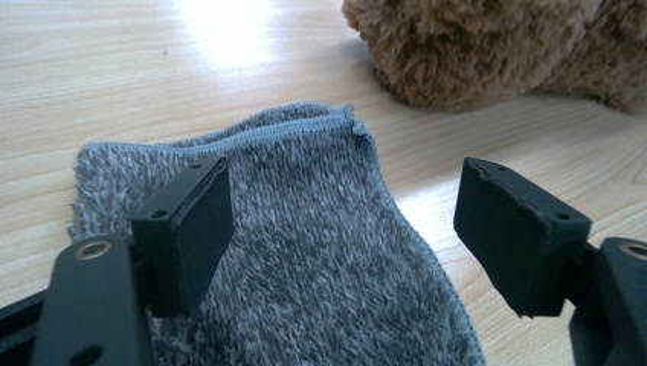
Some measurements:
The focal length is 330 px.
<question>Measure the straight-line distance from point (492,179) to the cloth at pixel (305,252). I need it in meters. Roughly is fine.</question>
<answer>0.08 meters</answer>
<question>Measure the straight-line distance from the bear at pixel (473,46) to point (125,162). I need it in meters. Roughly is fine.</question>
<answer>0.19 meters</answer>
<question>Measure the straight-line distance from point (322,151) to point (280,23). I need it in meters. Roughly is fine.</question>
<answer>0.16 meters</answer>
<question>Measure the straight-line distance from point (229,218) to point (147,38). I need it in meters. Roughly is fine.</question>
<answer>0.20 meters</answer>
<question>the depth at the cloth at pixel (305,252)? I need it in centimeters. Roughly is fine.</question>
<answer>15 centimeters</answer>
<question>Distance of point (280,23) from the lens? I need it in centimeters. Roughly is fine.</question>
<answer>27 centimeters</answer>
